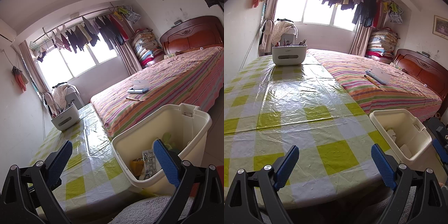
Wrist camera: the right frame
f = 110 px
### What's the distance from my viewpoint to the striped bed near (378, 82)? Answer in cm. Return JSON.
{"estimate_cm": 52}

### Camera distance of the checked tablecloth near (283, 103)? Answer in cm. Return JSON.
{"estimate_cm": 25}

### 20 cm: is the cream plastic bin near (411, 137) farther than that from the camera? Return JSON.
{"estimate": true}

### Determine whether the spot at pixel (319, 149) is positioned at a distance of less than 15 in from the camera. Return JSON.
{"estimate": true}

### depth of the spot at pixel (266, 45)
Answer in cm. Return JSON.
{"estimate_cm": 118}

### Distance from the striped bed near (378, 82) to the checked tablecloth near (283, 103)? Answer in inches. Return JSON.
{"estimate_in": 18}

